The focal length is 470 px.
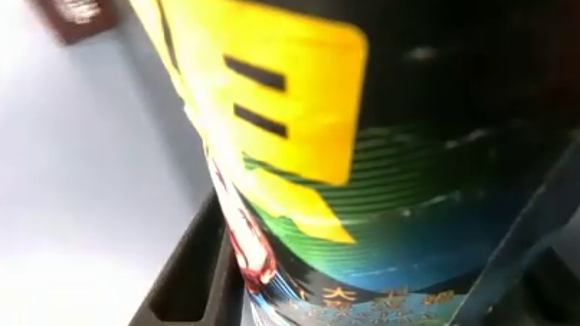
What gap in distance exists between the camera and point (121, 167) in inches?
10.55

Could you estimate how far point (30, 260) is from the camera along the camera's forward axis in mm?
243

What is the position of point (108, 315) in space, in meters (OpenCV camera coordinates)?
(-0.084, 0.071, 0.222)

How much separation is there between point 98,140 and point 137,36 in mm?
82

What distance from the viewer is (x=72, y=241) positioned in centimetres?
24.6

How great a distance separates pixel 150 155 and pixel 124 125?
1.15 inches

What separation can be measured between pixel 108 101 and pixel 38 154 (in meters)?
0.05

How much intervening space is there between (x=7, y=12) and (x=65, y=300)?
0.23 metres

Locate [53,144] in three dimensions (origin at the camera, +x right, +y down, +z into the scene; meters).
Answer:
(-0.136, -0.010, 0.283)

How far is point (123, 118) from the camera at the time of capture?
0.940ft

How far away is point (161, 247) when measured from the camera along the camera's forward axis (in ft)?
0.78

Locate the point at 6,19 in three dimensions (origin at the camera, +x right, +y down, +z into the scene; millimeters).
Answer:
(-198, -100, 350)

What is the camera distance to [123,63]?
31.1cm

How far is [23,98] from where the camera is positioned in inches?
12.05

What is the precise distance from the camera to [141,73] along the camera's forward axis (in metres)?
0.30

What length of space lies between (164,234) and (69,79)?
0.442ft

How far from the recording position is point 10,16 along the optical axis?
351 millimetres

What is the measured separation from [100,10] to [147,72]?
2.10 inches
